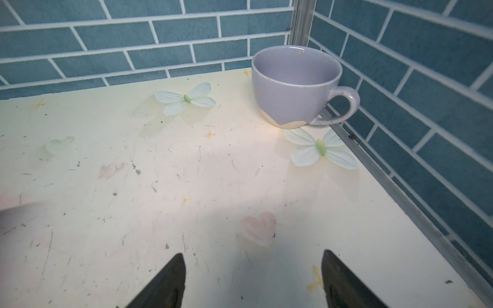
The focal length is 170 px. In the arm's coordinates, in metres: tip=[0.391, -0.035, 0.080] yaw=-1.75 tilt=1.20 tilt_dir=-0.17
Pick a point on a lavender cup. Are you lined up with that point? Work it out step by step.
Lavender cup: pixel (296, 74)
Spot straight below the gripper: (249, 285)
Gap right in the picture ≈ 0.078 m
Gap up in the picture ≈ 0.261 m
Picture right, in the arm's axes = (cos(yaw), sin(yaw)) = (cos(-1.75), sin(-1.75)) = (-0.178, -0.984)
Picture up, in the arm's axes = (-sin(yaw), cos(yaw)) = (0.984, -0.178)
Move = gap right × picture right + gap up × picture up = 0.078 × (-0.178, -0.984) + 0.261 × (0.984, -0.178) = (0.243, -0.123) m
Target = tip + move = (0.391, -0.035) + (0.243, -0.123) = (0.634, -0.158) m
Length of the move = √(0.243² + (-0.123)²) = 0.272 m
Lined up (within 0.02 m)? 0.272 ≥ 0.02, so no
